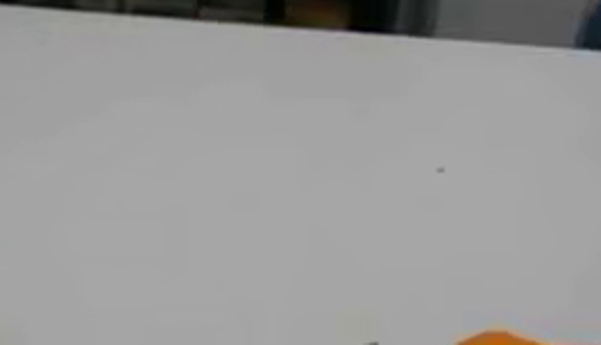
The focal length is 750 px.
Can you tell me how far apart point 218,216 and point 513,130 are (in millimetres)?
140

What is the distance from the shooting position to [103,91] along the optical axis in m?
0.343

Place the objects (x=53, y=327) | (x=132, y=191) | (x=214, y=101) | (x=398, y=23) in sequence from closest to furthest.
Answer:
1. (x=53, y=327)
2. (x=132, y=191)
3. (x=214, y=101)
4. (x=398, y=23)

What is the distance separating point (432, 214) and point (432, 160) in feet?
0.115

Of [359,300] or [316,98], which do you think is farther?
[316,98]

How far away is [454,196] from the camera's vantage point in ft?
0.959

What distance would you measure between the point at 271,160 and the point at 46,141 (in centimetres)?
8.6

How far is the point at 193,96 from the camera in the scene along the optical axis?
0.345 meters

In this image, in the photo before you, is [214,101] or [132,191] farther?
[214,101]

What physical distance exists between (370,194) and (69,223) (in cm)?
10.7

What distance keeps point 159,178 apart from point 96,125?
0.145 ft

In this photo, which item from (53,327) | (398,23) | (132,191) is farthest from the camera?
(398,23)

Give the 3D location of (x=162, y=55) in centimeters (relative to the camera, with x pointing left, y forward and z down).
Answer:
(6.3, 37.0, -5.5)

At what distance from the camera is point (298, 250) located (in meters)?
0.267

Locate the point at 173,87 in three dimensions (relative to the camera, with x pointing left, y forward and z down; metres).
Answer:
(0.054, 0.349, -0.038)

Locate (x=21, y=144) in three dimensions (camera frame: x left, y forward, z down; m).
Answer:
(0.104, 0.312, -0.011)

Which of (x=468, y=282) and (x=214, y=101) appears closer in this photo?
(x=468, y=282)

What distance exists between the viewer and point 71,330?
238mm

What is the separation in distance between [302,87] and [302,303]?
0.135 metres

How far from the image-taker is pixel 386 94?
352 millimetres

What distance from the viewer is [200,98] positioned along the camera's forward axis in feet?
1.127

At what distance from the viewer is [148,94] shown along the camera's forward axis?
343 millimetres

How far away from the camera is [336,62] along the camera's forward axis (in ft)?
1.224
